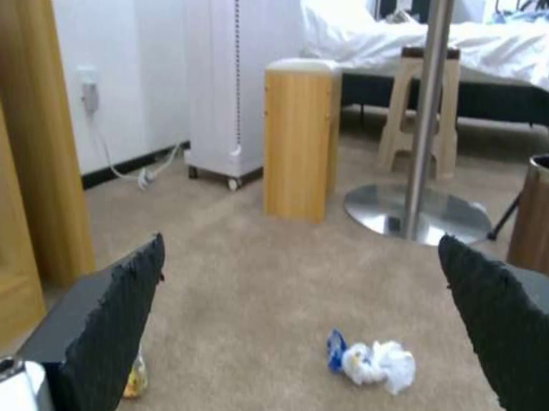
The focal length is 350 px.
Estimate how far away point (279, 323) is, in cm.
86.2
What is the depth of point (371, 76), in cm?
240.5
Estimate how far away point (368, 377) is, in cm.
69.1
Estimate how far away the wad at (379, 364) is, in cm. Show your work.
Physical size ≈ 17.7 cm
Edges: (328, 350), (415, 374)
Apparent size = √((415 − 328)² + (374 − 350)²) = 90 px
Depth = focal length × physical size ÷ apparent size = 350 × 17.7 ÷ 90 = 68.8 cm
